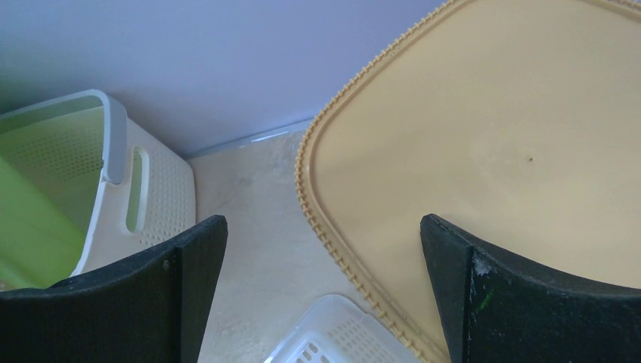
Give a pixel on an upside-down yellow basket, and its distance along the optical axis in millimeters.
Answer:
(492,113), 170 millimeters

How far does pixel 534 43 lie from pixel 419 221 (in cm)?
12.0

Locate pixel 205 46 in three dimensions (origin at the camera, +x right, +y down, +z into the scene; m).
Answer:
(-0.154, -0.178, 0.413)

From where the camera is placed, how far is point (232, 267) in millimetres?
492

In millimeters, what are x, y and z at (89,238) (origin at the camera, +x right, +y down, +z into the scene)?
(-244, 54, 332)

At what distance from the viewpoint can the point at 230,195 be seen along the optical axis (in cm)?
53.9

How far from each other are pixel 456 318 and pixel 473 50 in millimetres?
150

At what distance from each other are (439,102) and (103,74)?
0.45 meters

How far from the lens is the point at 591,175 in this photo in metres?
0.15

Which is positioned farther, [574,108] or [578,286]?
[574,108]

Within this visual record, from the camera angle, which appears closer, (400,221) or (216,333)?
(400,221)

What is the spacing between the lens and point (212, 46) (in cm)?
41.5

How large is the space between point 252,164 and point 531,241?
464 mm

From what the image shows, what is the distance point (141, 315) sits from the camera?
0.08 m

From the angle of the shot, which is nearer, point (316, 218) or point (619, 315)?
point (619, 315)

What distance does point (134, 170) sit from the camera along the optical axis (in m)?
0.40

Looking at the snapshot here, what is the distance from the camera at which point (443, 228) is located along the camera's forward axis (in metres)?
0.12

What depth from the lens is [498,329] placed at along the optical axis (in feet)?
0.27
